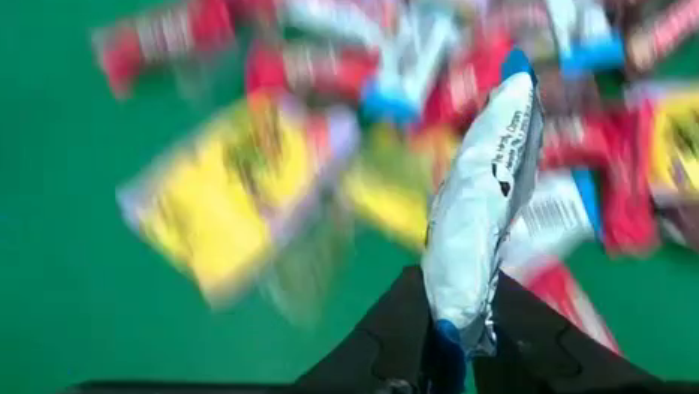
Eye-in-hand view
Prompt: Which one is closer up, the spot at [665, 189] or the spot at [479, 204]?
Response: spot at [479, 204]

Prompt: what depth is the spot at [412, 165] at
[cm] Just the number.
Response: 26.6

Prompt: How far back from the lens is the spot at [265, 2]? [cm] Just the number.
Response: 31.2

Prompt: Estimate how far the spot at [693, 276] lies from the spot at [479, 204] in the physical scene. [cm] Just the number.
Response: 24.3

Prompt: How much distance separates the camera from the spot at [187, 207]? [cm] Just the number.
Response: 27.2

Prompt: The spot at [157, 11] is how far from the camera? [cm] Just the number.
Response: 33.0

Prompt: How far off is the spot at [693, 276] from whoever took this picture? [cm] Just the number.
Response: 25.3

